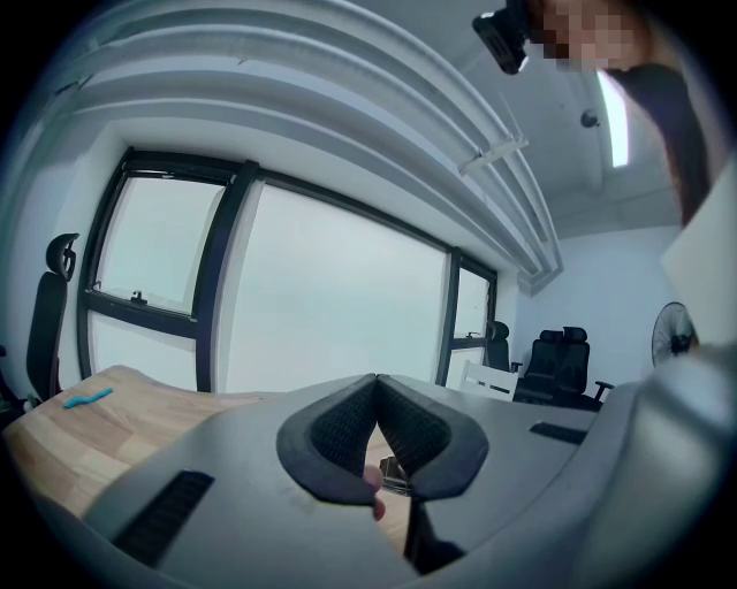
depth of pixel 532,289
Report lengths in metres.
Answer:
about 2.107m
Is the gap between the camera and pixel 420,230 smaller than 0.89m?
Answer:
no
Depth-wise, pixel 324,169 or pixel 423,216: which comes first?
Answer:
pixel 324,169
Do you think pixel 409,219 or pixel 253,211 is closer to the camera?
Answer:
pixel 253,211
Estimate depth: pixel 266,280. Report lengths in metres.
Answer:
about 0.844m
